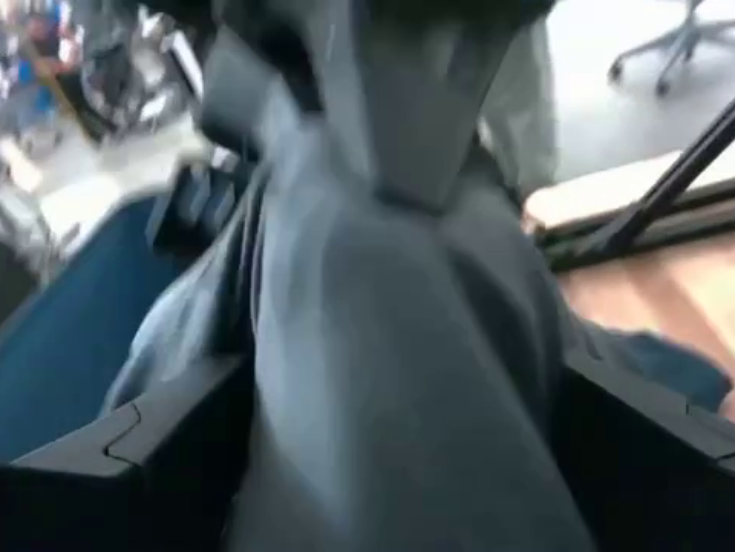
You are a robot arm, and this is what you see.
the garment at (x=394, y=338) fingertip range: 4.2 centimeters
